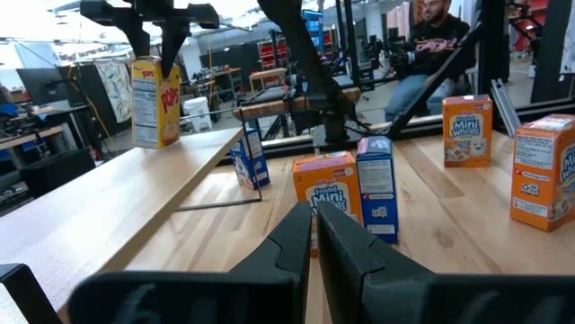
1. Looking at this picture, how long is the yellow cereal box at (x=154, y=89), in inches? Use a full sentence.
The actual length of the yellow cereal box at (x=154, y=89) is close to 5.1 in.
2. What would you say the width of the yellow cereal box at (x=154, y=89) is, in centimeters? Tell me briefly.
The yellow cereal box at (x=154, y=89) is roughly 6.8 cm across.
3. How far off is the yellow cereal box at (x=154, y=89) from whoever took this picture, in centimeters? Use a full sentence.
The estimated depth of the yellow cereal box at (x=154, y=89) from the camera is 41.0 cm.
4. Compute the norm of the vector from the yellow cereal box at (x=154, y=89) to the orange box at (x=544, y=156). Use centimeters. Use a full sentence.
The segment joining the yellow cereal box at (x=154, y=89) and the orange box at (x=544, y=156) has a length of 48.9 cm.
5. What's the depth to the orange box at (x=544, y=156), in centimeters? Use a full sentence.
The z-distance from the camera to the orange box at (x=544, y=156) is 31.7 cm.
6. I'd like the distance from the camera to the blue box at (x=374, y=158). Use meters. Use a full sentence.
The blue box at (x=374, y=158) has a depth from the camera of 0.336 m.
